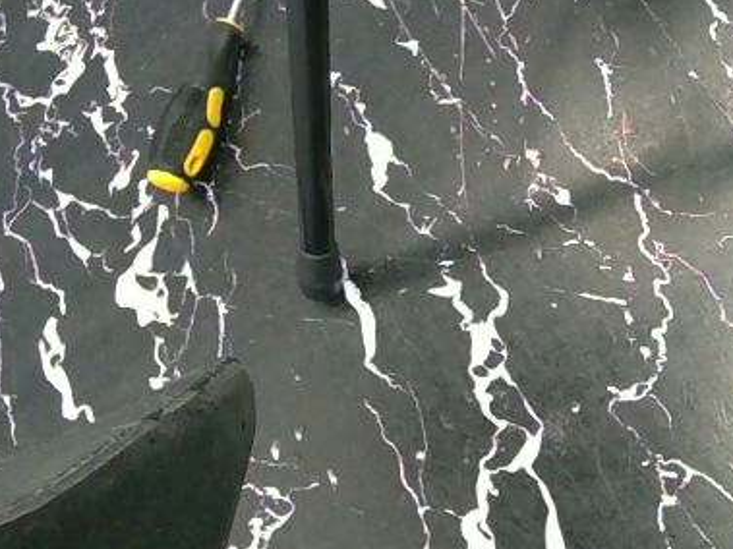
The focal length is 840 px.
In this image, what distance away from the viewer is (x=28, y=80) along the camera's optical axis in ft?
1.573

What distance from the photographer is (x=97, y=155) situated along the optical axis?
1.441 ft

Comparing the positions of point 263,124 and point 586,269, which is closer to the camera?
point 586,269

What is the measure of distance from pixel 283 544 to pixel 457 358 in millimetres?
98

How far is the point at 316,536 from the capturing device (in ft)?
1.062

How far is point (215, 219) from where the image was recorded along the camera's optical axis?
1.287 ft

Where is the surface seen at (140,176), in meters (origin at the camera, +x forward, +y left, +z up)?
(0.421, 0.105, 0.046)

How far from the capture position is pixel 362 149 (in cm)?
36.7

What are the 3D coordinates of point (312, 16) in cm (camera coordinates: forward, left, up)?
(26.3, 1.6, 7.9)

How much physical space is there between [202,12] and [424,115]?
14.6cm

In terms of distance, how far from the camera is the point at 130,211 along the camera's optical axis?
16.44 inches

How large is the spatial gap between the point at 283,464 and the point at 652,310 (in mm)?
156

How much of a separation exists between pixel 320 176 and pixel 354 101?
8.4 cm

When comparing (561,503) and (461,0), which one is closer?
(561,503)

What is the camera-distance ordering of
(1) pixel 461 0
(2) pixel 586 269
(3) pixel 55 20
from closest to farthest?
(2) pixel 586 269 → (1) pixel 461 0 → (3) pixel 55 20

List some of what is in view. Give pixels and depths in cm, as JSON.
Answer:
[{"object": "yellow-and-black screwdriver", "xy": [196, 136], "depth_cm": 38.8}]

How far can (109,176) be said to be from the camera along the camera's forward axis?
430 millimetres

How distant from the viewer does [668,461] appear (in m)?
0.271
